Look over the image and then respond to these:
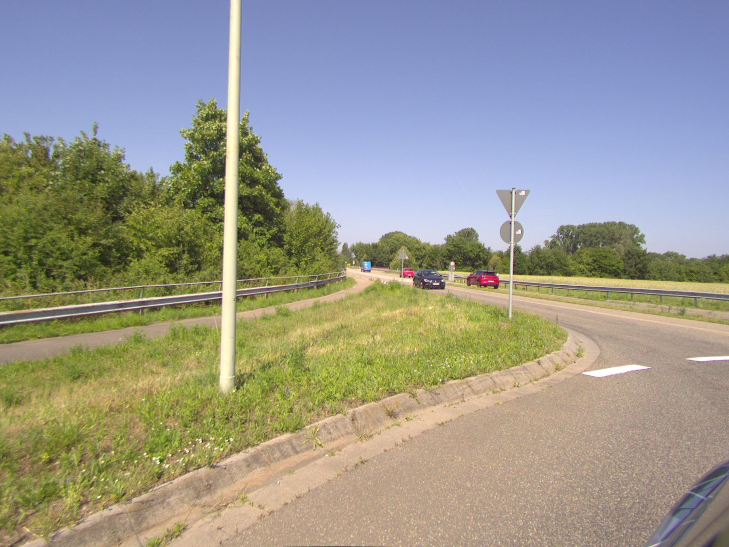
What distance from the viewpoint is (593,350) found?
9.14 m

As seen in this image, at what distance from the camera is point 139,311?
1378 cm

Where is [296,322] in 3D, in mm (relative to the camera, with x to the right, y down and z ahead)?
(-1988, 1398, 13164)

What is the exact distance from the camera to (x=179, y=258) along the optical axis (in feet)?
62.6

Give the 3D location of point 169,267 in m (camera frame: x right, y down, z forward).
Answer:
(-8.24, -0.24, 18.68)

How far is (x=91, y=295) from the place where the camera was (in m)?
13.2

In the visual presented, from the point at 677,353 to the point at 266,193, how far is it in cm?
2600

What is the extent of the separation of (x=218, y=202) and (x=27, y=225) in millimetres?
15037

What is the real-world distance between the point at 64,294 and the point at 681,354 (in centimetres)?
1543

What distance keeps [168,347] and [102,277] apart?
7541mm

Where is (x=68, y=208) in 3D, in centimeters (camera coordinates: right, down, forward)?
(-1022, -215, 1497)

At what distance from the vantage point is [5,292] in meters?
10.7

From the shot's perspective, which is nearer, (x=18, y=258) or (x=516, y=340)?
(x=516, y=340)

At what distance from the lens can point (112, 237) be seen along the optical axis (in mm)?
16750

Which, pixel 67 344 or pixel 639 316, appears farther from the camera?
pixel 639 316

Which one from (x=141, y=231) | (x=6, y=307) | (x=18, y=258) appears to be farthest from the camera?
(x=141, y=231)

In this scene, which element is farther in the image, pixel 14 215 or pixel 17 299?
pixel 14 215

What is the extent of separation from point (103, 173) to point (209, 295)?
23.4 ft

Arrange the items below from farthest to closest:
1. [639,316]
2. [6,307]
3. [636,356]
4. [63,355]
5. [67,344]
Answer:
1. [639,316]
2. [6,307]
3. [67,344]
4. [636,356]
5. [63,355]

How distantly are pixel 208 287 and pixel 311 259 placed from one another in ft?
57.5

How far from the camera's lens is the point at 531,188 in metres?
11.7

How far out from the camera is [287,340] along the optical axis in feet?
35.4

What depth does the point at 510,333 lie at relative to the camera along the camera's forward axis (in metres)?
9.99
